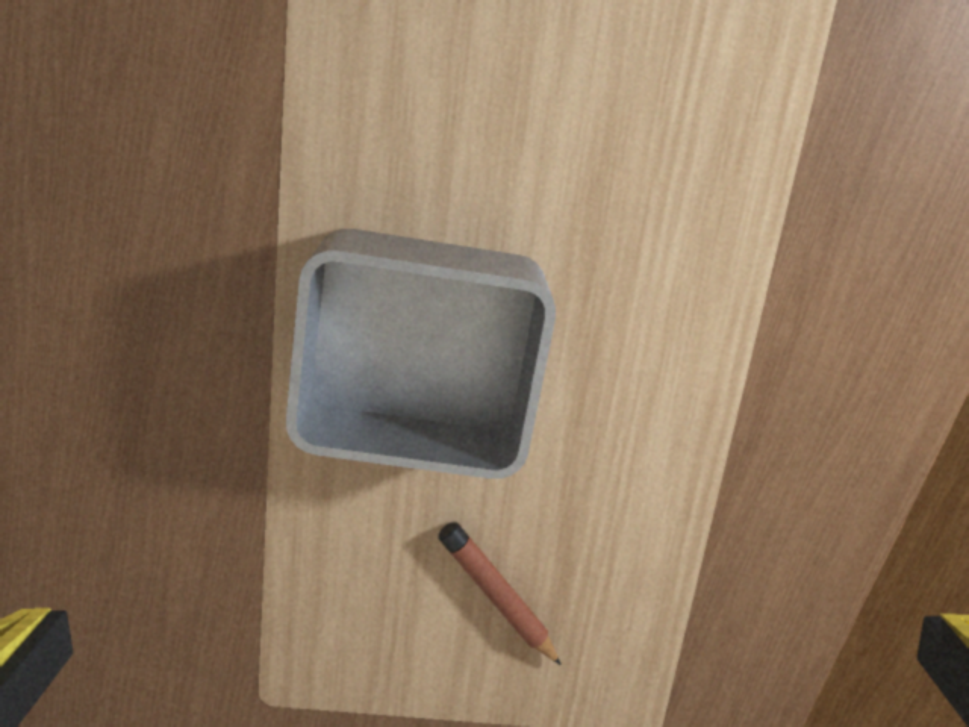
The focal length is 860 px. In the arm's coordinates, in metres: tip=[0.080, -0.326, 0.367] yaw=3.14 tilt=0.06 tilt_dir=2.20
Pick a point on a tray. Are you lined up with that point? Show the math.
Tray: pixel (418, 353)
Spot straight below the gripper: (469, 207)
Gap right in the picture ≈ -0.027 m
Gap up in the picture ≈ -0.072 m
Picture right, in the arm's axes = (cos(yaw), sin(yaw)) = (cos(3.14), sin(3.14)) = (-1.000, 0.002)
Picture up, in the arm's axes = (-sin(yaw), cos(yaw)) = (-0.002, -1.000)
Move = gap right × picture right + gap up × picture up = -0.027 × (-1.000, 0.002) + (-0.072) × (-0.002, -1.000) = (0.027, 0.072) m
Goal = tip + move = (0.080, -0.326) + (0.027, 0.072) = (0.107, -0.254) m
Distance to move = √(0.027² + 0.072²) = 0.077 m
Lined up (within 0.02 m)? 0.077 ≥ 0.02, so no
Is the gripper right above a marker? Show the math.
Marker: pixel (497, 588)
Spot straight below the gripper: (469, 207)
Gap right in the picture ≈ 0.013 m
Gap up in the picture ≈ -0.205 m
Picture right, in the arm's axes = (cos(yaw), sin(yaw)) = (cos(3.14), sin(3.14)) = (-1.000, 0.002)
Picture up, in the arm's axes = (-sin(yaw), cos(yaw)) = (-0.002, -1.000)
Move = gap right × picture right + gap up × picture up = 0.013 × (-1.000, 0.002) + (-0.205) × (-0.002, -1.000) = (-0.013, 0.205) m
Goal = tip + move = (0.080, -0.326) + (-0.013, 0.205) = (0.067, -0.121) m
Distance to move = √((-0.013)² + 0.205²) = 0.205 m
Lined up (within 0.02 m)? 0.205 ≥ 0.02, so no
